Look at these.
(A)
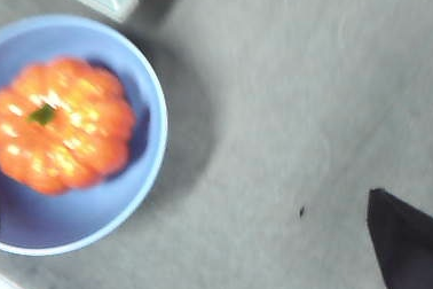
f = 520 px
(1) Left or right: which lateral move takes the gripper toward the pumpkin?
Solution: Left
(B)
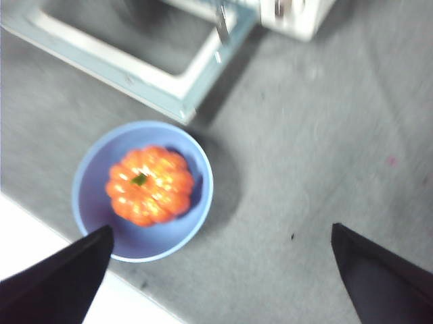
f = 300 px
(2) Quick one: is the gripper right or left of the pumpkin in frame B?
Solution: Right
